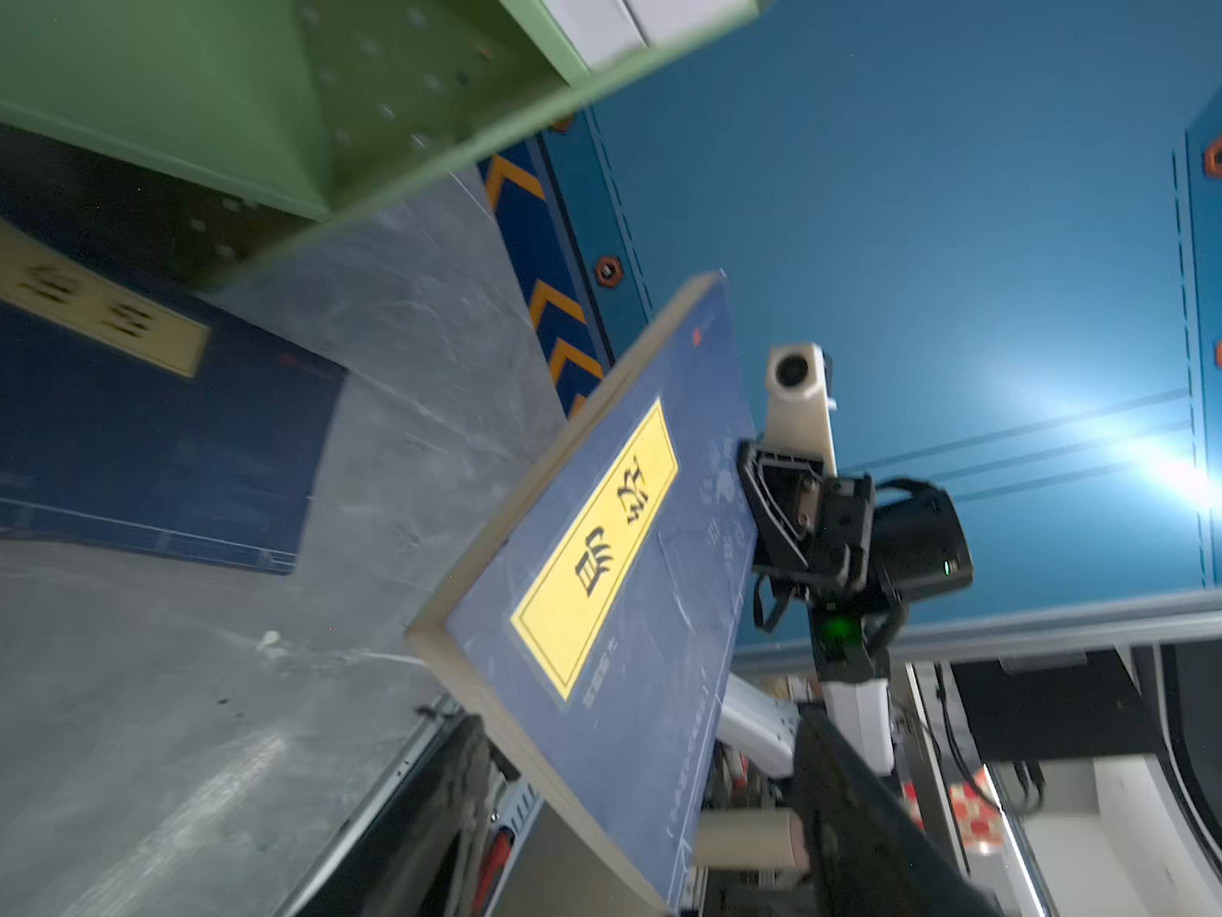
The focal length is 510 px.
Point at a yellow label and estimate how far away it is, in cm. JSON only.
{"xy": [559, 619], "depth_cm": 13.8}
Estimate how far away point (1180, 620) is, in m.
0.651
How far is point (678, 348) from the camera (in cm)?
19.6
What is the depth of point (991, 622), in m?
0.736
